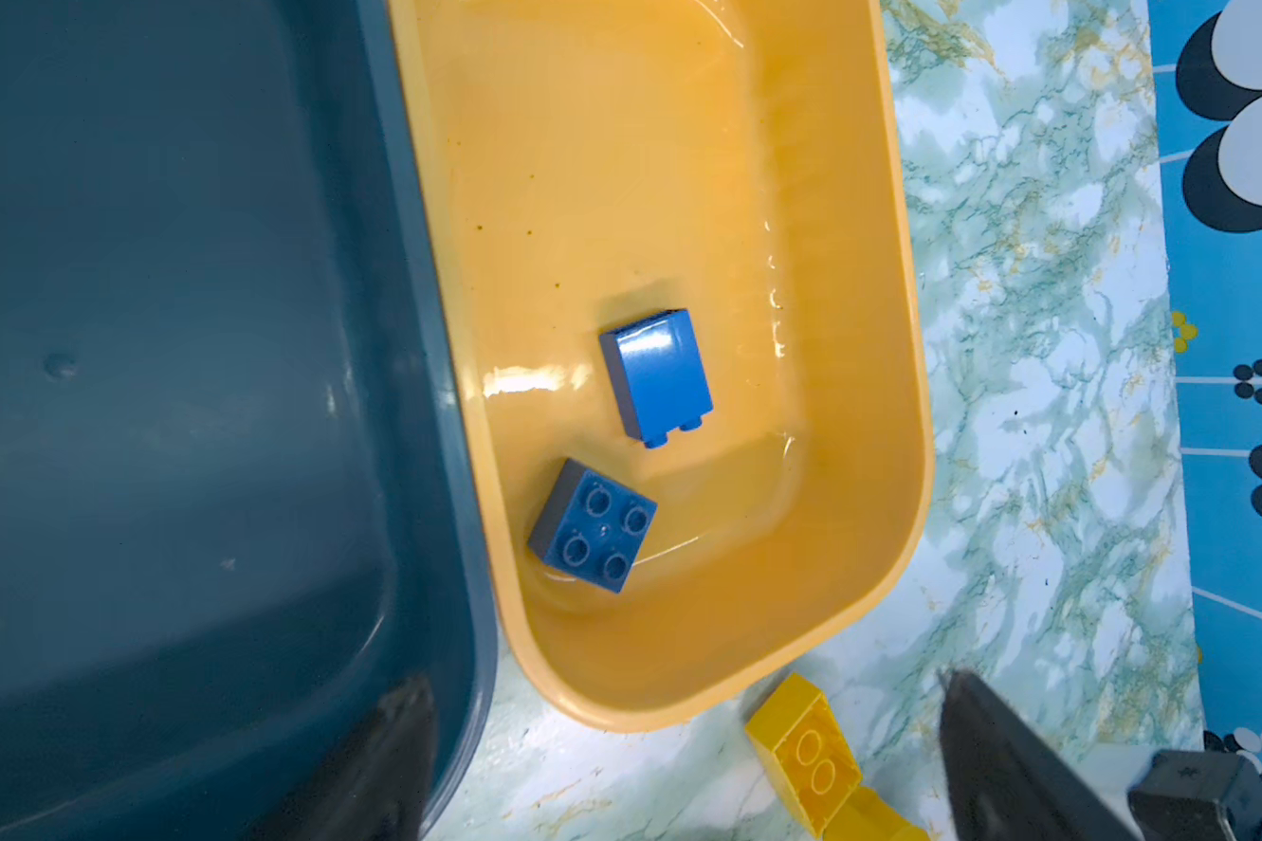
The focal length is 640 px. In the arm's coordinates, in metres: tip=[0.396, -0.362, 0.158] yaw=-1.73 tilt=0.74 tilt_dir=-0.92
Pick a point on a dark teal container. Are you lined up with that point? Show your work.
Dark teal container: at (29, 306)
Spot straight below the gripper: (517, 574)
Offset right in the picture ≈ -0.104 m
Offset up in the picture ≈ 0.062 m
Picture right, in the arm's axes = (cos(yaw), sin(yaw)) = (cos(-1.73), sin(-1.73)) = (-0.159, -0.987)
Picture up, in the arm's axes = (-sin(yaw), cos(yaw)) = (0.987, -0.159)
Move = offset right × picture right + offset up × picture up = -0.104 × (-0.159, -0.987) + 0.062 × (0.987, -0.159) = (0.078, 0.093) m
New position = tip + move = (0.396, -0.362) + (0.078, 0.093) = (0.474, -0.269) m
Distance to move = √(0.078² + 0.093²) = 0.121 m
Lined up (within 0.02 m)? 0.121 ≥ 0.02, so no
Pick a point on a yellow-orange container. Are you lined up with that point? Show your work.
Yellow-orange container: at (897, 306)
Spot straight below the gripper: (517, 574)
Offset right in the picture ≈ 0.140 m
Offset up in the picture ≈ 0.067 m
Picture right, in the arm's axes = (cos(yaw), sin(yaw)) = (cos(-1.73), sin(-1.73)) = (-0.159, -0.987)
Picture up, in the arm's axes = (-sin(yaw), cos(yaw)) = (0.987, -0.159)
Move = offset right × picture right + offset up × picture up = 0.140 × (-0.159, -0.987) + 0.067 × (0.987, -0.159) = (0.044, -0.149) m
New position = tip + move = (0.396, -0.362) + (0.044, -0.149) = (0.440, -0.511) m
Distance to move = √(0.044² + (-0.149)²) = 0.155 m
Lined up (within 0.02 m)? 0.155 ≥ 0.02, so no
